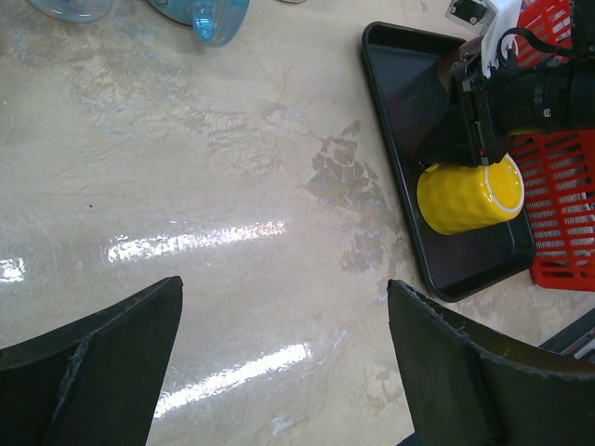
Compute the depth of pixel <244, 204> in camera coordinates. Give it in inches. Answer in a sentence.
In this image, the depth of pixel <244, 204> is roughly 12.6in.
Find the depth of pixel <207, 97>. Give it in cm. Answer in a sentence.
The camera is separated from pixel <207, 97> by 32.2cm.
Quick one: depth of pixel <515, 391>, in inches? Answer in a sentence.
The distance between the lens and pixel <515, 391> is 2.4in.
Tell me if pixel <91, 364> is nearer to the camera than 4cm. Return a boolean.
False
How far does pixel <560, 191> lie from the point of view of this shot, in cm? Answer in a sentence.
From the lens, pixel <560, 191> is about 48.3cm away.
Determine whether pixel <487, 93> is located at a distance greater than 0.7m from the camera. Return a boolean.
False
